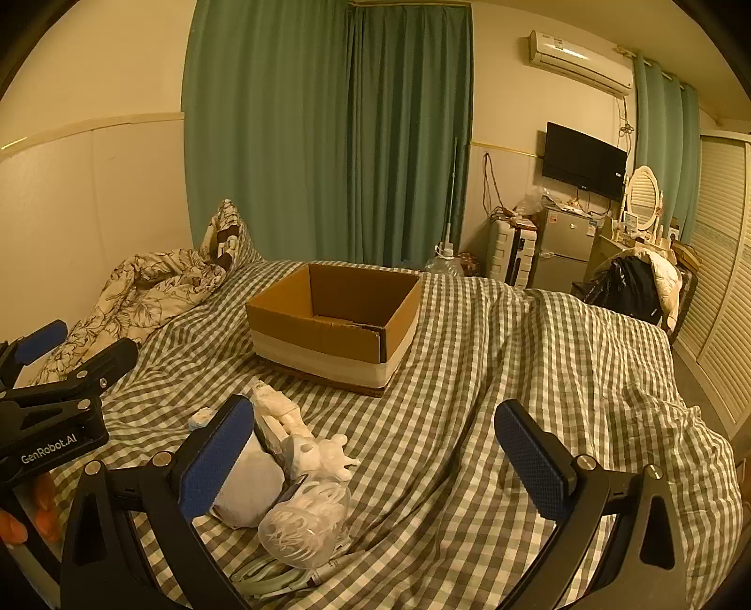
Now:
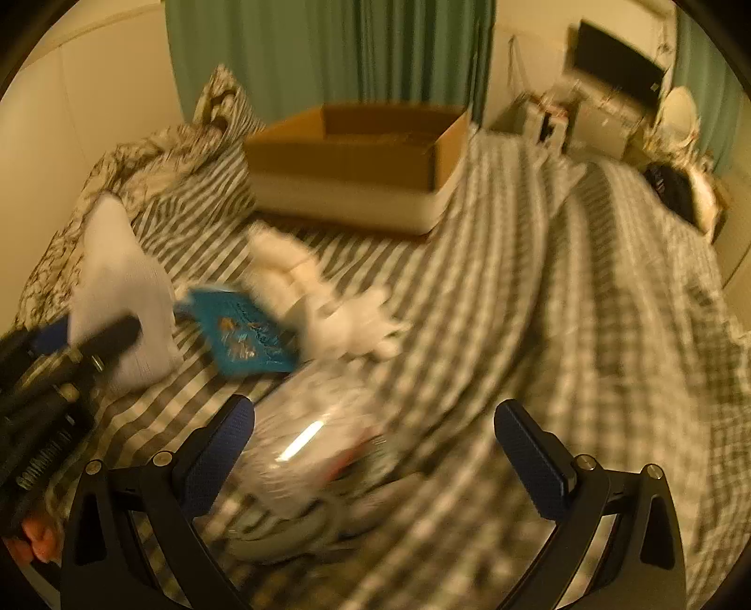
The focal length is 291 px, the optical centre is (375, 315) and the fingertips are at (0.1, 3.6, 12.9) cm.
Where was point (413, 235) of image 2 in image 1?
[371, 390]
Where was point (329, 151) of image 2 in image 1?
[309, 327]
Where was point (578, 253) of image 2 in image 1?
[505, 391]
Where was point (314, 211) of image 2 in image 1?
[299, 368]
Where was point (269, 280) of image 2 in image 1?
[267, 420]
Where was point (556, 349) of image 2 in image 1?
[469, 471]
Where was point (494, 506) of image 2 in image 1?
[411, 569]
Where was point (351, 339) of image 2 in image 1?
[321, 466]
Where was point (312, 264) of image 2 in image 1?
[297, 411]
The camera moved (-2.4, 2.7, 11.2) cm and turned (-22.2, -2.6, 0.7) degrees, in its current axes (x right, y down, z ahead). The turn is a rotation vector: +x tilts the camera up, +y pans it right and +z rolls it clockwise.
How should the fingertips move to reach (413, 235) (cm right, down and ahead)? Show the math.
Same point in image 1: (371, 390)
Lens distortion: too large to triangulate
Estimated depth ≈ 27.3 cm
Right of the camera ≈ 3.7 cm
Down from the camera ≈ -7.7 cm
From the fingertips = (right, down, depth) − fingertips = (3.7, -7.7, 27.3) − (0.1, 3.6, 12.9) = (3.6, -11.3, 14.4) cm
Between the fingers? no
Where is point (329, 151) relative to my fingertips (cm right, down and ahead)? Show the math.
Same point in image 1: (309, 327)
Lens distortion: too large to triangulate
Estimated depth ≈ 22.6 cm
Right of the camera ≈ -4.0 cm
Down from the camera ≈ -14.6 cm
From the fingertips = (right, down, depth) − fingertips = (-4.0, -14.6, 22.6) − (0.1, 3.6, 12.9) = (-4.1, -18.2, 9.7) cm
Between the fingers? no
